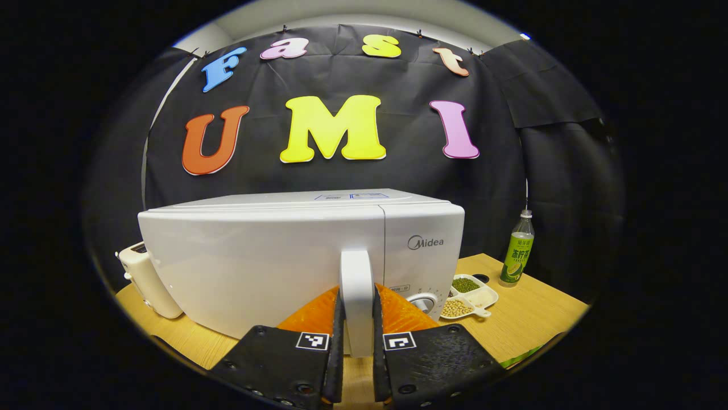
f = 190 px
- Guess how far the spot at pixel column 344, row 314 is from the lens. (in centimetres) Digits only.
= 10.1
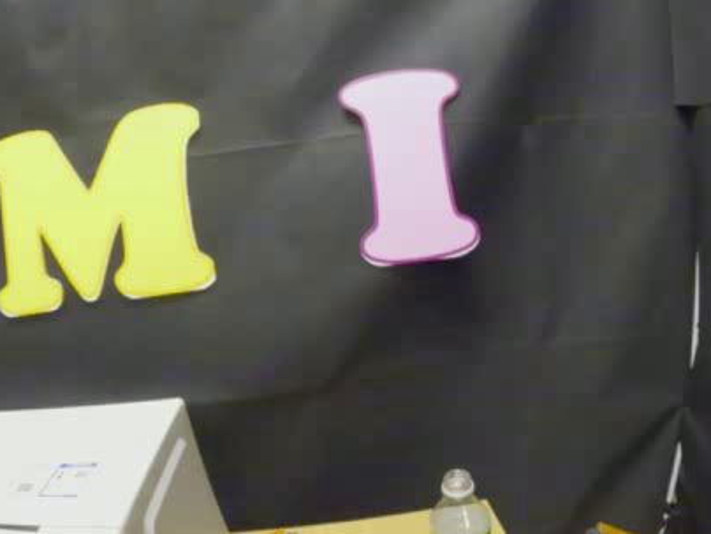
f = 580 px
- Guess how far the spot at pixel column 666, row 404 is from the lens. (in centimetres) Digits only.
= 82.3
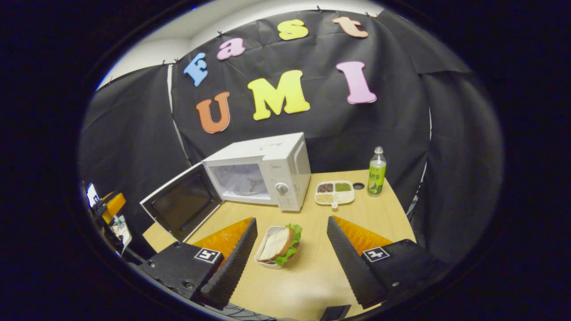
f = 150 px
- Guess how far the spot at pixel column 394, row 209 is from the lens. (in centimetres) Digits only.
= 35.2
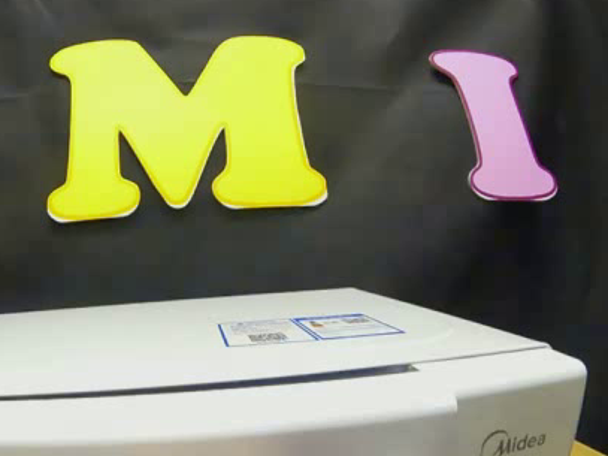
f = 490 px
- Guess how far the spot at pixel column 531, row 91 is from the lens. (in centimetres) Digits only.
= 72.0
